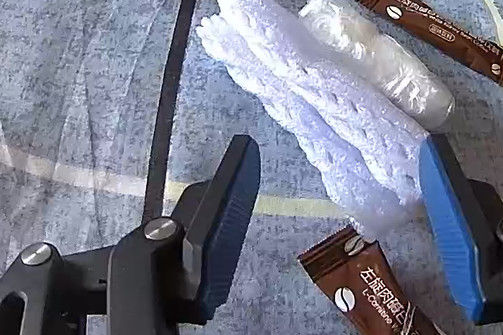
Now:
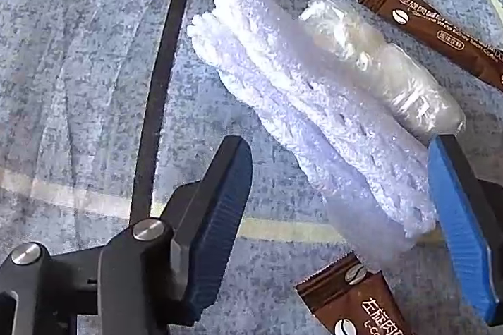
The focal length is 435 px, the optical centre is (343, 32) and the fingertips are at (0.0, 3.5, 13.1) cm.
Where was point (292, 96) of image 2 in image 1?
[290, 82]
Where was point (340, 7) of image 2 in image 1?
[336, 3]
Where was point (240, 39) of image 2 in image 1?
[243, 35]
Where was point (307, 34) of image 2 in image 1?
[305, 28]
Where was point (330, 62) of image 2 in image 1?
[326, 51]
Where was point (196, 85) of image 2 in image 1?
[205, 76]
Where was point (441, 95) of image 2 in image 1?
[431, 80]
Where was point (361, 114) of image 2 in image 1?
[352, 92]
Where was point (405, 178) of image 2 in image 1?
[396, 147]
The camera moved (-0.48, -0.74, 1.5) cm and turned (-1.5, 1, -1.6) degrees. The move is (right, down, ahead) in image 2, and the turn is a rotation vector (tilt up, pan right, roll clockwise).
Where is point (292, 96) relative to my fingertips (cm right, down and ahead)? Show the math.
Same point in image 1: (290, 82)
Lens distortion: small
Without the rotation = (290, 82) rotated by (1.5, -1, 1.6) degrees = (281, 69)
Parallax in y = 69 - 96 = -27 px
Pixels from centre = 69 - 32 = 37 px
Depth = (focal length × move down - pixels from centre × move ahead) / parallax = (435 × (-0.74) - 37 × 1.5) / (-27) = (-321.9 - 55.5) / (-27) = -377.4 / (-27) = 14.0 cm
Right of the camera = (x - centre x) × depth / focal length = (292 - 343) × 14.0 / 435 = -1.6 cm
Down from the camera = (y - centre y) × depth / focal length = (96 - 32) × 14.0 / 435 = 2.1 cm
From the fingertips = (right, down, depth) - fingertips = (-1.6, 2.1, 14.0) - (0.0, 3.5, 13.1) = (-1.6, -1.4, 0.9) cm
Between the fingers? maybe
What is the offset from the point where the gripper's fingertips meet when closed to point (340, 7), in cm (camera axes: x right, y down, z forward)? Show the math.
Same point in image 1: (336, 3)
Lens distortion: small
Without the rotation = (336, 3) rotated by (1.5, -1, 1.6) degrees = (329, -9)
Parallax in y = -9 - 7 = -16 px
Pixels from centre = -9 - 32 = -41 px
Depth = (focal length × move down - pixels from centre × move ahead) / parallax = (435 × (-0.74) - (-41) × 1.5) / (-16) = (-321.9 - (-61.5)) / (-16) = -260.4 / (-16) = 16.3 cm
Right of the camera = (x - centre x) × depth / focal length = (340 - 343) × 16.3 / 435 = -0.1 cm
Down from the camera = (y - centre y) × depth / focal length = (7 - 32) × 16.3 / 435 = -0.9 cm
From the fingertips = (right, down, depth) - fingertips = (-0.1, -0.9, 16.3) - (0.0, 3.5, 13.1) = (-0.1, -4.4, 3.2) cm
Between the fingers? no
